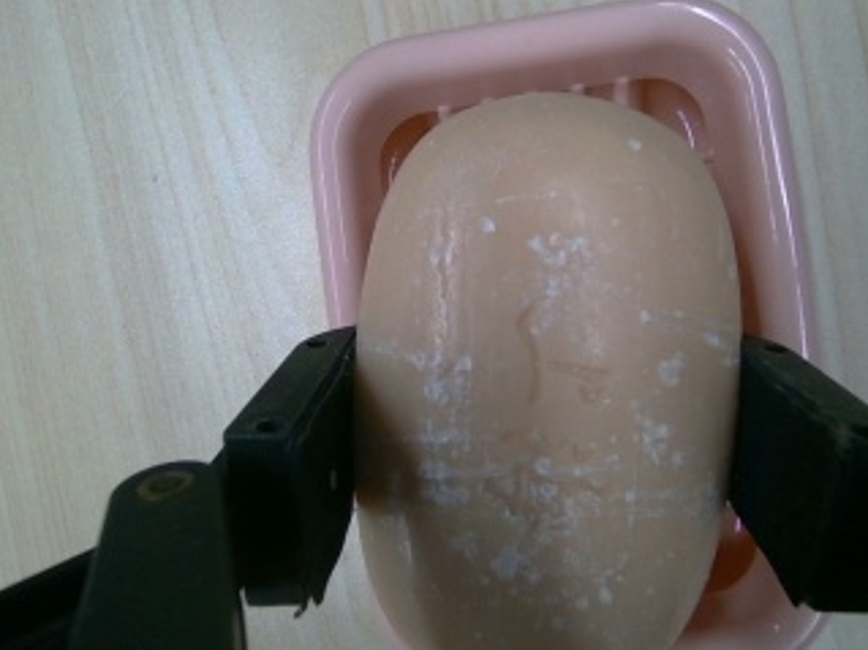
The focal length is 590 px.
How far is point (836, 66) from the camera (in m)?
0.130
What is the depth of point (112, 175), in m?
0.145
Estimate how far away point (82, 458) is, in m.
0.148
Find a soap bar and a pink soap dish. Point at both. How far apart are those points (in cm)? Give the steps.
Soap bar: pixel (548, 376), depth ≈ 6.8 cm
Pink soap dish: pixel (665, 55), depth ≈ 10.3 cm
Offset in the image plane ≈ 5.8 cm
Depth offset = 10.3 − 6.8 = 3.5 cm
Total distance = √(offset in the image plane² + depth offset²) = √(5.8² + 3.5²) = 6.8 cm
